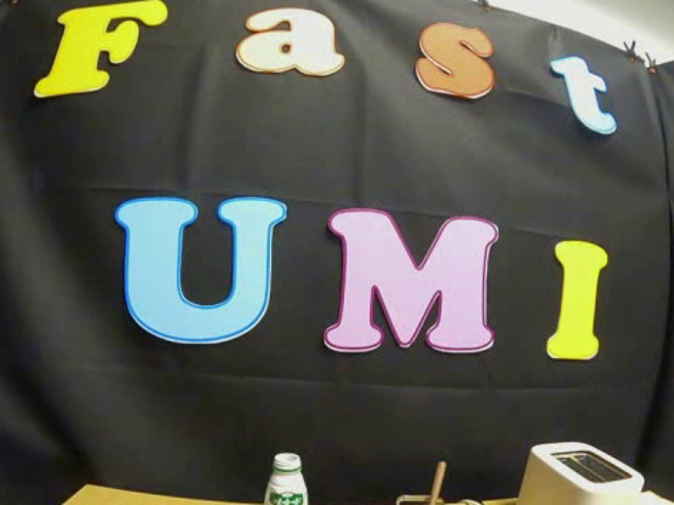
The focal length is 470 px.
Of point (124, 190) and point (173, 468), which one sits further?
point (124, 190)

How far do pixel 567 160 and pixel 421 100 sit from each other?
39.9cm

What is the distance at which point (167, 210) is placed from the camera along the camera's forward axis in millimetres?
889

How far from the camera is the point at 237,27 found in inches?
39.16

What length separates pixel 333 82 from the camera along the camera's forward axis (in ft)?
3.247

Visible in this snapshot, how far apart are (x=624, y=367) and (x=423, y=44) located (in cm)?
103.9

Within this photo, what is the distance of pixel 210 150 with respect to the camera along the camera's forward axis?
92.6 cm

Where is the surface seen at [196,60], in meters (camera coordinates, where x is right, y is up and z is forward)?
(-0.313, 0.530, 0.964)

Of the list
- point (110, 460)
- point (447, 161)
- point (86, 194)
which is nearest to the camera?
point (110, 460)

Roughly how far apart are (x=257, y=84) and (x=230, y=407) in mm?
797

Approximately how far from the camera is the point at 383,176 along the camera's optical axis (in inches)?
37.80

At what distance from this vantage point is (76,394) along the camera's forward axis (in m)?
0.784

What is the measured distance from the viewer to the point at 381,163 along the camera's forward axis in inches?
38.00

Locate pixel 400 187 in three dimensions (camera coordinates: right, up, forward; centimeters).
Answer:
(13.6, 15.9, 96.0)

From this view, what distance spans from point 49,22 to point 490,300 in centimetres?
141.9

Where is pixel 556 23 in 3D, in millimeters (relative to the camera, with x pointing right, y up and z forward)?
(684, 831, 1130)

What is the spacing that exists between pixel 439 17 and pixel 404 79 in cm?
29.0

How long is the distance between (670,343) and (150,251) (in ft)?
4.301

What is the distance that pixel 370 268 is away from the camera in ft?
3.023

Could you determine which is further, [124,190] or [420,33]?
[420,33]

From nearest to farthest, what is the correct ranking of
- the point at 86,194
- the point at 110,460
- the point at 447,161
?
the point at 110,460 < the point at 86,194 < the point at 447,161

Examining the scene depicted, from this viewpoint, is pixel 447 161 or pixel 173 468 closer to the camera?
pixel 173 468

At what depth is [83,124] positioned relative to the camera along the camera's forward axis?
0.901 metres
